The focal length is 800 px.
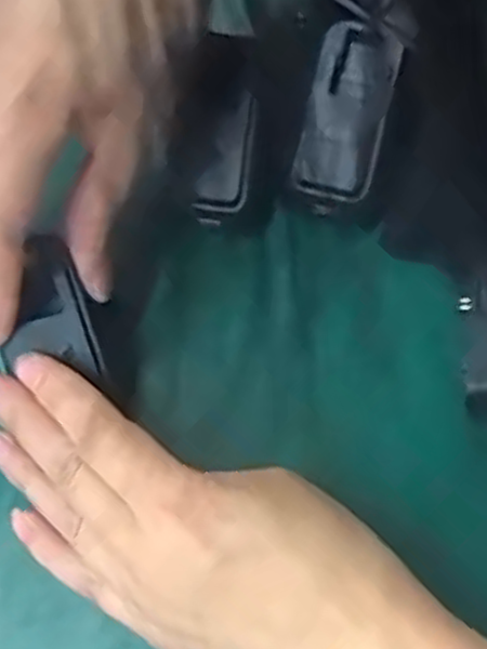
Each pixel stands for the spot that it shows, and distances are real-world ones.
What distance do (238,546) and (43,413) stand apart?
0.082 meters

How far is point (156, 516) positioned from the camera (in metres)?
0.227

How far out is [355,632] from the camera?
211mm

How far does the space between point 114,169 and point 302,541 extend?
0.135 metres

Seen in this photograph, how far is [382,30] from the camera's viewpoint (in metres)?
0.311

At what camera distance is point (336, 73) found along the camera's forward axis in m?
0.312

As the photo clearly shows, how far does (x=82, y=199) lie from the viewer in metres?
0.275

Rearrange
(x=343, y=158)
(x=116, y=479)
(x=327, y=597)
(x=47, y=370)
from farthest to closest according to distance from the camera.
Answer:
(x=343, y=158) → (x=47, y=370) → (x=116, y=479) → (x=327, y=597)

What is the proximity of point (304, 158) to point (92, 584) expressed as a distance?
172 mm

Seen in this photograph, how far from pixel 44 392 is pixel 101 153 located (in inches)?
3.07

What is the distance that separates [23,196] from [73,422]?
0.069 metres

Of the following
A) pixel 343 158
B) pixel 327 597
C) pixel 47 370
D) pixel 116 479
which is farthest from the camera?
pixel 343 158

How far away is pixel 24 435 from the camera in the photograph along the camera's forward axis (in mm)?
262

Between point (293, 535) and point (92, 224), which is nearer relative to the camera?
point (293, 535)

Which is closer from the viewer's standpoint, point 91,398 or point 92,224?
point 91,398

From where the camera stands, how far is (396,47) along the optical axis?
1.017 feet

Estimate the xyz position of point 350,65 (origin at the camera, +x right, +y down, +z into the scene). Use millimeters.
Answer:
(40, -95, 312)

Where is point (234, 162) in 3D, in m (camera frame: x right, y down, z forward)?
(-0.003, -0.058, 0.307)

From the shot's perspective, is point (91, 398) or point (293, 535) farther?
point (91, 398)

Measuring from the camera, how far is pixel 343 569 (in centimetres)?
21.4

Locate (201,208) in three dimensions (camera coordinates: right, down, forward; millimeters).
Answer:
(-15, -43, 313)

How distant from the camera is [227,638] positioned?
8.73 inches
